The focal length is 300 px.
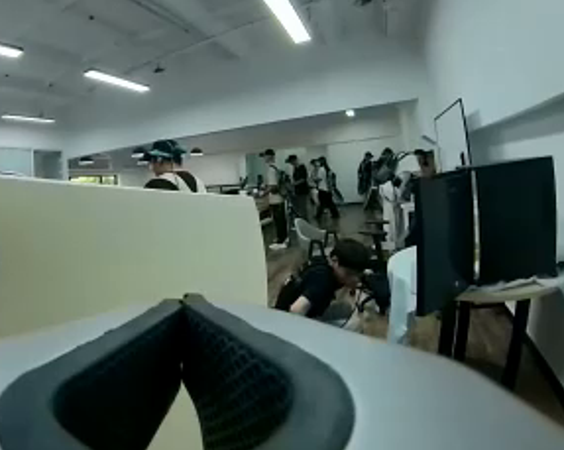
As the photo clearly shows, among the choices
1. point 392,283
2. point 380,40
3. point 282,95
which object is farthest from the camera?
point 282,95

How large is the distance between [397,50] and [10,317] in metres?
4.81

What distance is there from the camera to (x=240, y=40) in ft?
12.94

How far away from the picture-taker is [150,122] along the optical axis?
488.6cm

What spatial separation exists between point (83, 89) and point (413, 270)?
568.5 cm

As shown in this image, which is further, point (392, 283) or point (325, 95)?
point (325, 95)

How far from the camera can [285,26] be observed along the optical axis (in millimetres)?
2700

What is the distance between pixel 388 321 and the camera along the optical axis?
8.684 ft

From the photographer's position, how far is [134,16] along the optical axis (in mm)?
2898

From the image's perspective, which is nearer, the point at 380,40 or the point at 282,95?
the point at 380,40

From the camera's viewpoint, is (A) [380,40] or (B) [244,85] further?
(B) [244,85]

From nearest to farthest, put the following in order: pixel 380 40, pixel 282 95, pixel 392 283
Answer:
pixel 392 283
pixel 380 40
pixel 282 95

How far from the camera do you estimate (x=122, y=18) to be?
2.86 m

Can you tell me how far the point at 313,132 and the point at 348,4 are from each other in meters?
2.51

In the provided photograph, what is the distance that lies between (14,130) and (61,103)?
1078 millimetres

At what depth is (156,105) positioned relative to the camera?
4913 mm

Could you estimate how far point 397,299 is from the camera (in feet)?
5.05

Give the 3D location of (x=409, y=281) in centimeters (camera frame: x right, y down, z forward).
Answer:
(60.4, 27.8, 147.7)

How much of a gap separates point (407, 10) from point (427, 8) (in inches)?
17.90

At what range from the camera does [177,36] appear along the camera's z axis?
3.65 metres

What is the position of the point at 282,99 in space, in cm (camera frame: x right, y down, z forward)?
(7.1, -196.4, 450.5)

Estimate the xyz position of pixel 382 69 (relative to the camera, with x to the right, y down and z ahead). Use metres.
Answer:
(1.540, -2.099, 3.966)

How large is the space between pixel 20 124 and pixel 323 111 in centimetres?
543.7
